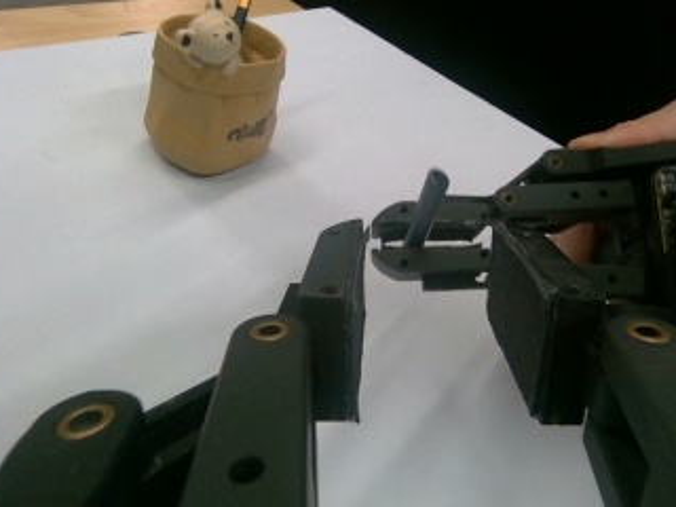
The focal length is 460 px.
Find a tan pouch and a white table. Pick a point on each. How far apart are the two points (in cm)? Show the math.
Tan pouch: pixel (212, 96), depth ≈ 26.2 cm
White table: pixel (62, 263), depth ≈ 22.8 cm
Offset across the image ≈ 11.4 cm
Depth offset = 26.2 - 22.8 = 3.4 cm
Straight-line distance = sqrt(offset across the image^2 + depth offset^2) = sqrt(11.4^2 + 3.4^2) = 11.9 cm
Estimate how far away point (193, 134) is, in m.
0.276
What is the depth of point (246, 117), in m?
0.285
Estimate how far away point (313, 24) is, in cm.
52.7
